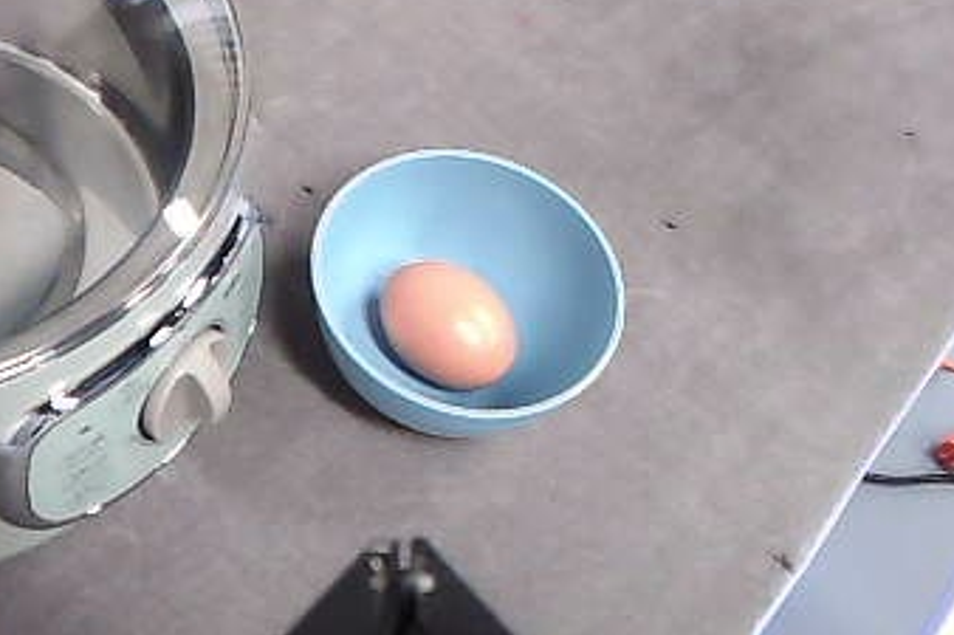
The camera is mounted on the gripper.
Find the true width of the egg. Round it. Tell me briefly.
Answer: Just about 6 centimeters.
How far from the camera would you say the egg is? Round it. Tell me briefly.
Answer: Looks like 49 centimeters.
